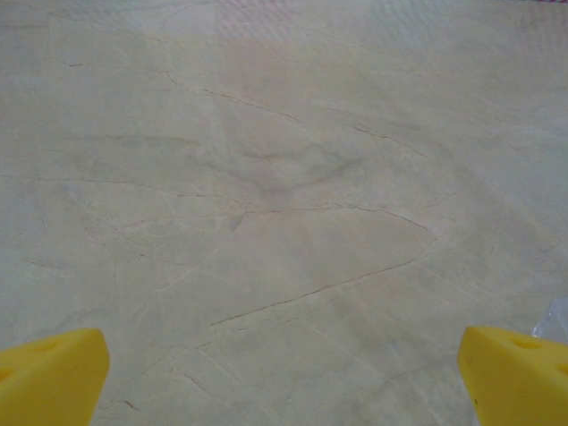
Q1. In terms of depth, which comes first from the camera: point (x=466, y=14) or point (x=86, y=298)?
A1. Point (x=86, y=298)

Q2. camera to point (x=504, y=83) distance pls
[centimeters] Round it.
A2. 27 cm

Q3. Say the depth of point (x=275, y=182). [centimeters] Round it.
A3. 19 cm

